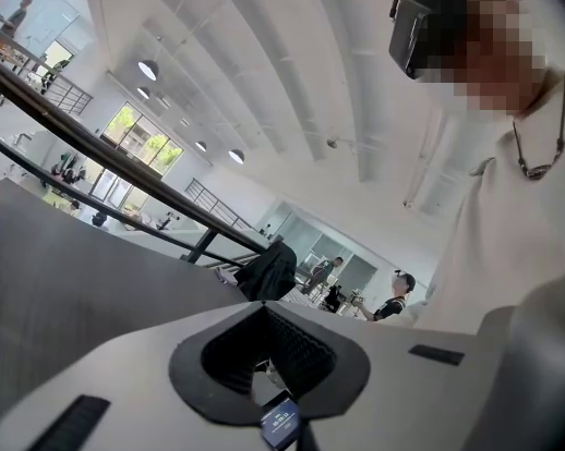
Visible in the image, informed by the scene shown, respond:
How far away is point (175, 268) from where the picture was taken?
1.945ft

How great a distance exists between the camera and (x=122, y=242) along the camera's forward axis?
1.412ft

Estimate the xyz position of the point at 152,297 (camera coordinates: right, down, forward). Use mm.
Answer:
(-378, 219, 378)

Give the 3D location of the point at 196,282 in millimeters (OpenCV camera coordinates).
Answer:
(-370, 254, 643)

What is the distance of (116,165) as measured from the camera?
0.37m

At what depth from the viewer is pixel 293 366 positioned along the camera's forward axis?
0.248 ft

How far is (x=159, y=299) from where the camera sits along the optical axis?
399mm

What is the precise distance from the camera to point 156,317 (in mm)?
337

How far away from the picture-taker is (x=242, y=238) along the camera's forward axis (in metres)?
0.98

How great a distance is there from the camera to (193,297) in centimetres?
54.0

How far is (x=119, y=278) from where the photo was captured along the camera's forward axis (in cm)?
32.2

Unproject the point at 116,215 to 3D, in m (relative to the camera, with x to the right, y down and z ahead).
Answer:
(-0.627, -0.037, 0.447)

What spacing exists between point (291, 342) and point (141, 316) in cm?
45.3
